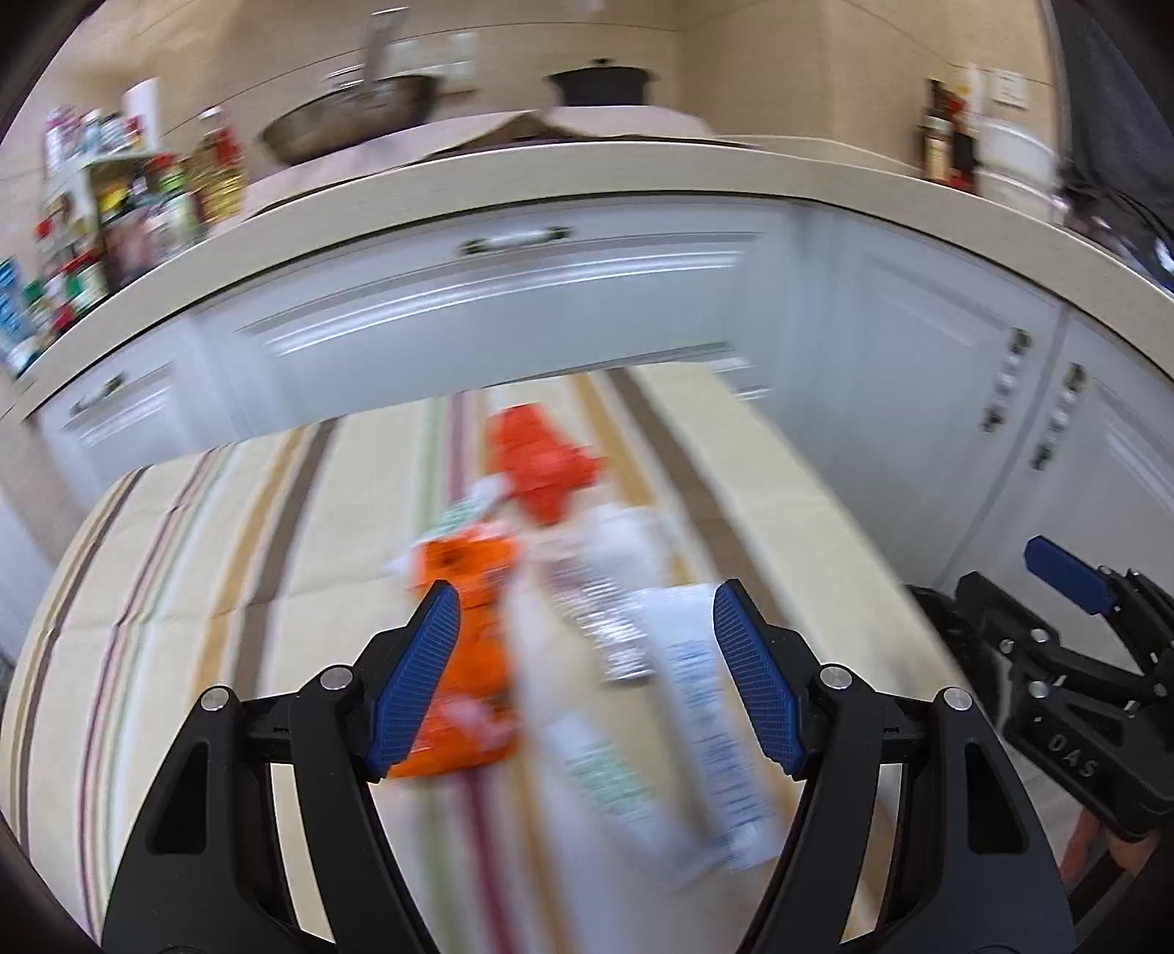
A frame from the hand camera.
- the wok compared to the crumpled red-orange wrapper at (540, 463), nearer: crumpled red-orange wrapper
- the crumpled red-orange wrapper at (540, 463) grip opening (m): 0.048
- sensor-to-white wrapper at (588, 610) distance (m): 0.205
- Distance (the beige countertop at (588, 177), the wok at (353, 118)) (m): 0.363
